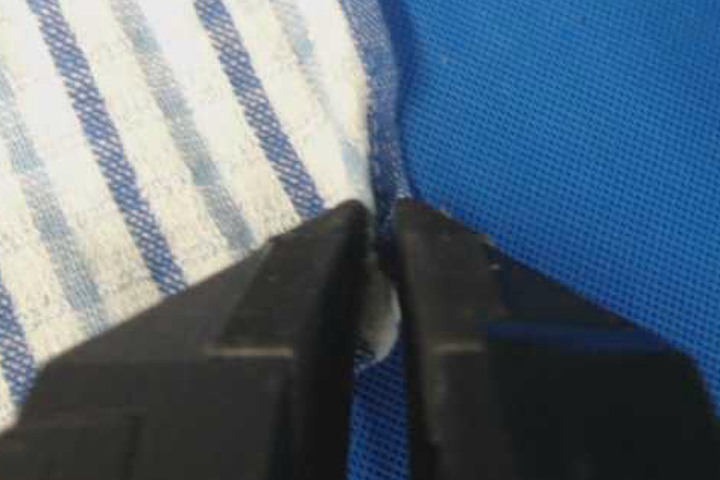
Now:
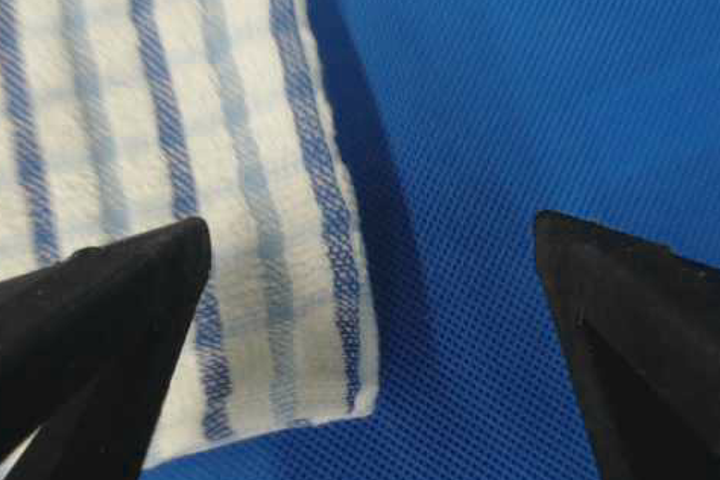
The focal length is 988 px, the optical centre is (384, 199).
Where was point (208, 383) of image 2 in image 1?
out of view
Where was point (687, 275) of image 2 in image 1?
on the gripper
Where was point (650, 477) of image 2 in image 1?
on the gripper
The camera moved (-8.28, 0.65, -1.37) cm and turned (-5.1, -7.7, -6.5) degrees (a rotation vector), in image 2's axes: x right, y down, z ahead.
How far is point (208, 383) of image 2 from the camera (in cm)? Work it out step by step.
Match in image 1: out of view, so can't triangulate
Estimated depth ≈ 17.0 cm
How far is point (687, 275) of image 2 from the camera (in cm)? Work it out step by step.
Match in image 1: it moves with the camera, so can't triangulate
Estimated depth ≈ 11.3 cm
